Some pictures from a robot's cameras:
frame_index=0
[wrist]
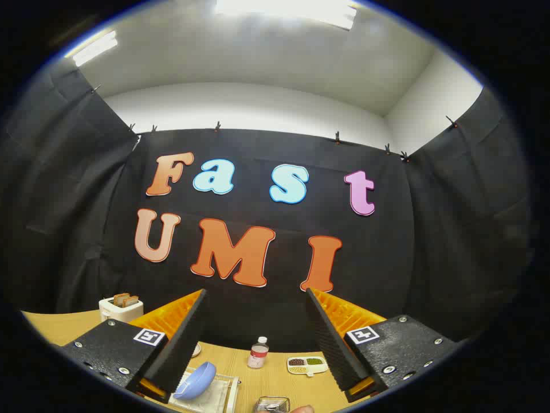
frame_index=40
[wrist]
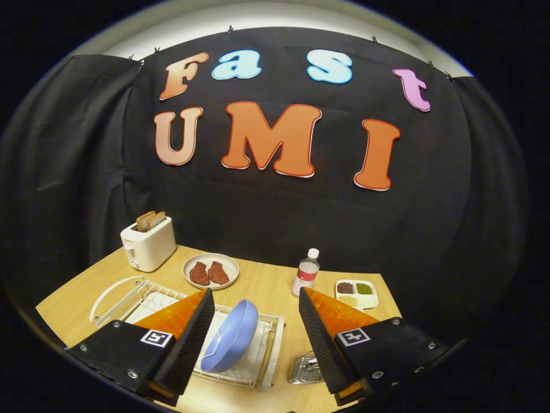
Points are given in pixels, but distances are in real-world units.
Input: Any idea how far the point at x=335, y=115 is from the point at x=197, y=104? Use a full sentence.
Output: The distance of the point at x=335, y=115 from the point at x=197, y=104 is about 54.6 cm.
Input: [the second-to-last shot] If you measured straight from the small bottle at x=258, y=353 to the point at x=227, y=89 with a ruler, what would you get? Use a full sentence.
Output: The Euclidean distance from the small bottle at x=258, y=353 to the point at x=227, y=89 measures 269.0 cm.
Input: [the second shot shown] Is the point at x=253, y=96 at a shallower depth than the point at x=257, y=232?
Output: yep
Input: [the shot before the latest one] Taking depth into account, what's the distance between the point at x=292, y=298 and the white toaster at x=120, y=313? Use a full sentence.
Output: Measured point to point, the point at x=292, y=298 and the white toaster at x=120, y=313 are 68.9 cm apart.
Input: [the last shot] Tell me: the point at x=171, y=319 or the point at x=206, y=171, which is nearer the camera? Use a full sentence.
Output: Comparing how far the point at x=171, y=319 and the point at x=206, y=171 are from the camera, the nearer is the point at x=171, y=319.
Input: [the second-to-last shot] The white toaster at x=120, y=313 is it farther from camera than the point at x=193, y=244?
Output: nope
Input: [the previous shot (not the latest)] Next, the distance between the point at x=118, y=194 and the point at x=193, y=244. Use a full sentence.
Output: The actual distance between the point at x=118, y=194 and the point at x=193, y=244 is close to 66.5 cm.
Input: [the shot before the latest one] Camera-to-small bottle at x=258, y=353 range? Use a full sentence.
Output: The small bottle at x=258, y=353 lies at roughly 41.5 cm from the camera.
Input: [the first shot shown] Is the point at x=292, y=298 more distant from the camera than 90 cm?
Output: nope
